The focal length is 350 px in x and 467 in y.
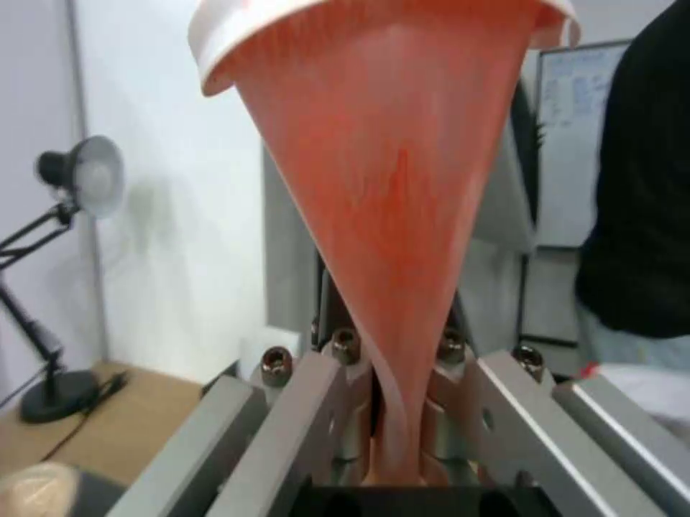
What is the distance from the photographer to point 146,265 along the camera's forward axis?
34.31 inches

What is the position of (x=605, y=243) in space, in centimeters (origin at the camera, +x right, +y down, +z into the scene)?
(68.5, -3.1, 91.9)

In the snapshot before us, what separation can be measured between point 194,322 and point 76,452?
285mm

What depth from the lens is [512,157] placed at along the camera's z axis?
140.3 cm

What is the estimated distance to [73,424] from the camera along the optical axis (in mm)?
724

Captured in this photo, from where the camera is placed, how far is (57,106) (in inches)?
34.22

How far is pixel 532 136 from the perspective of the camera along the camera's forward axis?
150.2cm

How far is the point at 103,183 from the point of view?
702 millimetres

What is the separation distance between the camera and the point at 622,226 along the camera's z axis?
0.865 metres

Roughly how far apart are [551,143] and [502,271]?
799mm

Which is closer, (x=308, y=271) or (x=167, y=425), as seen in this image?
(x=167, y=425)

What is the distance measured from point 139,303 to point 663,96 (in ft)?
4.221

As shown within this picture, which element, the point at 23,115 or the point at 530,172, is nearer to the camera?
the point at 23,115

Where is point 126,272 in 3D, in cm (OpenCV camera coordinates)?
(-57.0, 2.7, 89.9)

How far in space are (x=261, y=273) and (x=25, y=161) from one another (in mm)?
729

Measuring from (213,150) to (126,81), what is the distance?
273mm

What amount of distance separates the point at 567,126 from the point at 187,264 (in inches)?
84.32

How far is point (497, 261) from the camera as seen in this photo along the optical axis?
2.630m

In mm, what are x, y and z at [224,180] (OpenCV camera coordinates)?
(-265, -128, 761)

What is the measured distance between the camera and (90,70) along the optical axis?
849mm

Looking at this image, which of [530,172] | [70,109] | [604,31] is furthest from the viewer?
[604,31]

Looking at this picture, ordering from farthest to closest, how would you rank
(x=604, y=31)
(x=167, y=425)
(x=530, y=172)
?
(x=604, y=31) > (x=530, y=172) > (x=167, y=425)

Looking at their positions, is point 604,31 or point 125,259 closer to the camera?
point 125,259
